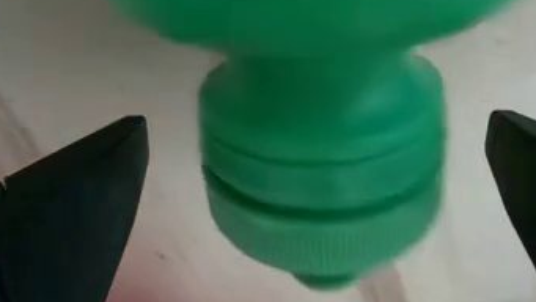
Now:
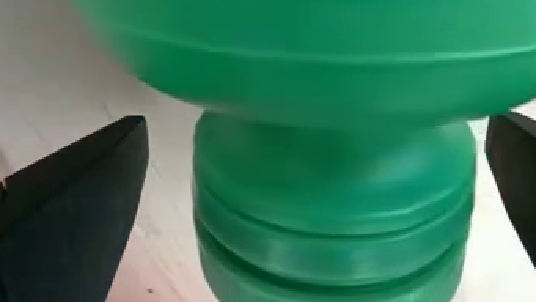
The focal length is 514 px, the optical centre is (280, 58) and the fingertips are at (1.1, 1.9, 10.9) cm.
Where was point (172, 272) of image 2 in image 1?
[180, 239]
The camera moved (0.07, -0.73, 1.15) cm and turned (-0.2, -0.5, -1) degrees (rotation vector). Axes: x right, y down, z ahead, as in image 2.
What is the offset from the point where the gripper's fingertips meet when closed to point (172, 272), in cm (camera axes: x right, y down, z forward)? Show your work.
Same point in image 1: (180, 239)
Lens distortion: small
With the camera's turn undone = (180, 239) rotated by (0.2, 0.5, 1) degrees = (182, 235)
Disparity in y = 235 − 272 = -37 px
Pixels from centre = 235 − 58 = 177 px
Depth = (focal length × move down − pixels from centre × move ahead) ÷ disparity = (514 × (-0.73) − 177 × 1.15) ÷ (-37) = (-375.22 − 203.55) ÷ (-37) = -578.77 ÷ (-37) = 15.6 cm
Right of the camera = (x − centre x) × depth ÷ focal length = (172 − 280) × 15.6 ÷ 514 = -3.3 cm
Down from the camera = (y − centre y) × depth ÷ focal length = (272 − 58) × 15.6 ÷ 514 = 6.5 cm
From the fingertips = (right, down, depth) − fingertips = (-3.3, 6.5, 15.6) − (1.1, 1.9, 10.9) = (-4.4, 4.6, 4.7) cm
Between the fingers? no
